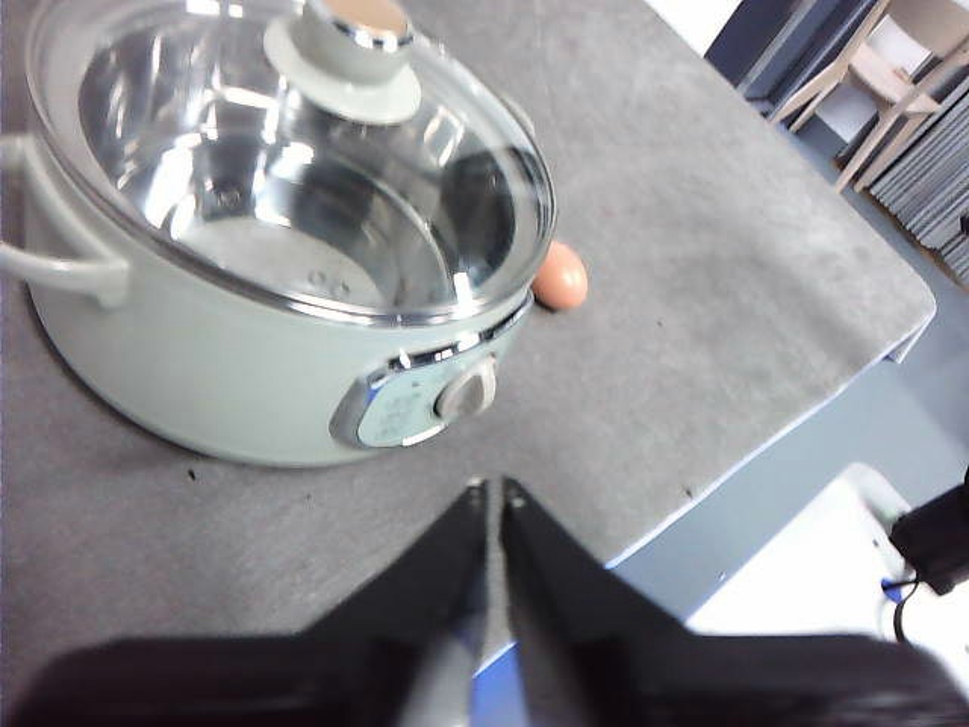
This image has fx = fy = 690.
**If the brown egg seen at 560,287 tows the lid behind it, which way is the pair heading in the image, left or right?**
Right.

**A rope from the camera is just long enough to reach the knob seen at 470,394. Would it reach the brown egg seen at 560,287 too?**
No.

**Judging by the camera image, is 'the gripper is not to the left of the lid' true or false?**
True.

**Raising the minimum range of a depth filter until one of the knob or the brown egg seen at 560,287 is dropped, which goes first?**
The knob.

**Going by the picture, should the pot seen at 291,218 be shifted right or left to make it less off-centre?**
Right.

